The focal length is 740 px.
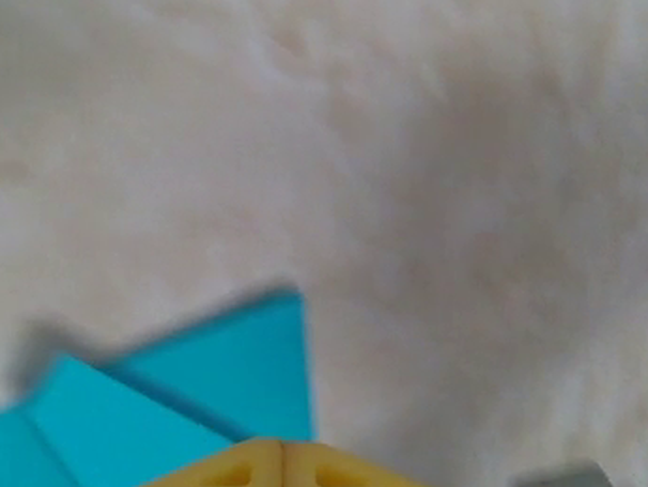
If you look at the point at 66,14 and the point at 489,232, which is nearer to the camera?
the point at 66,14

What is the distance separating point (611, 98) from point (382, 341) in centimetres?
19.2

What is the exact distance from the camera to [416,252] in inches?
9.82

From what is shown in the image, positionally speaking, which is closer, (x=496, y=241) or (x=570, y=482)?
(x=570, y=482)

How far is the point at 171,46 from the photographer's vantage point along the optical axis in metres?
0.17

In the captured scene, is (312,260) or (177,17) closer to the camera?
(177,17)

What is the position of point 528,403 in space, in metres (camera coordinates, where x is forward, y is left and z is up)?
(0.322, -0.086, -0.067)

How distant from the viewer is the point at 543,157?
31.0 cm

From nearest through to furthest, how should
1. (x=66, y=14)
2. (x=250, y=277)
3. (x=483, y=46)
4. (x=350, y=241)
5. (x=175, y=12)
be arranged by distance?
(x=66, y=14) → (x=175, y=12) → (x=250, y=277) → (x=350, y=241) → (x=483, y=46)

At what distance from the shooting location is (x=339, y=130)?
215mm

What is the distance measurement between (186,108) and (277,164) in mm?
33

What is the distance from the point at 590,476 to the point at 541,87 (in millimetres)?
166

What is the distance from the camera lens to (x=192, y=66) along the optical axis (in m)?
0.17

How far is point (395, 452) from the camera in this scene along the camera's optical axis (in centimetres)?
25.3

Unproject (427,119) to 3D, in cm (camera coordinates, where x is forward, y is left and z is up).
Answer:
(24.7, -3.4, 4.1)

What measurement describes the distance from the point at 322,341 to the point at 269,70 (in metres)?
0.08

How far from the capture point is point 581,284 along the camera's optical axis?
0.35m

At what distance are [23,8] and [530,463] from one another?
0.913 ft

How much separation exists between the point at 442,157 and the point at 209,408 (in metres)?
0.12

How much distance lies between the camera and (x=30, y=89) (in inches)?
5.70

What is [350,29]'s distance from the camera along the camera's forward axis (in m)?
0.21

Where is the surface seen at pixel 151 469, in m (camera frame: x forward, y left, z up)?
(0.174, 0.041, -0.053)

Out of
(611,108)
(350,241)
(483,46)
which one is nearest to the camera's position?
(350,241)
